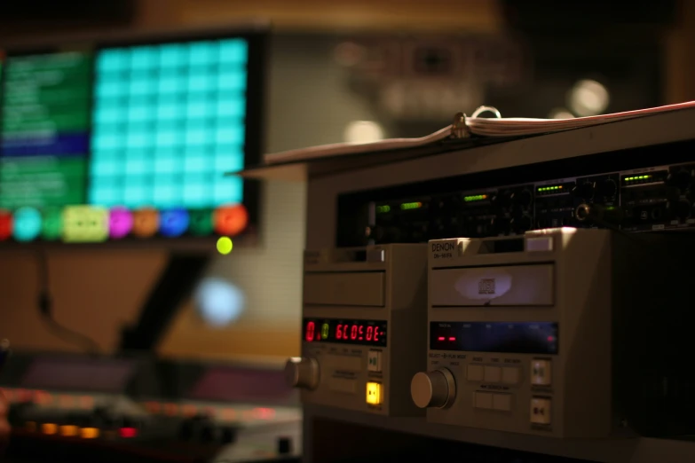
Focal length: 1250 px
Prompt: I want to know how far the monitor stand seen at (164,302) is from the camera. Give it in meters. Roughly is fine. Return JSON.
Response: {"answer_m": 1.75}

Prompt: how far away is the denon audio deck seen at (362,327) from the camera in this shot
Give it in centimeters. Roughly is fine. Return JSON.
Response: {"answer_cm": 113}

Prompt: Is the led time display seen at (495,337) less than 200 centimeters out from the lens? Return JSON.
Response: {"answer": true}

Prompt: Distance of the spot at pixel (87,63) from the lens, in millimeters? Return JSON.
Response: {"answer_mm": 1779}

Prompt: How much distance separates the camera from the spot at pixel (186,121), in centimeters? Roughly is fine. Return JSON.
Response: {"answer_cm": 171}

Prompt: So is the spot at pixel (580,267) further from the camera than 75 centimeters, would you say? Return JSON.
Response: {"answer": true}

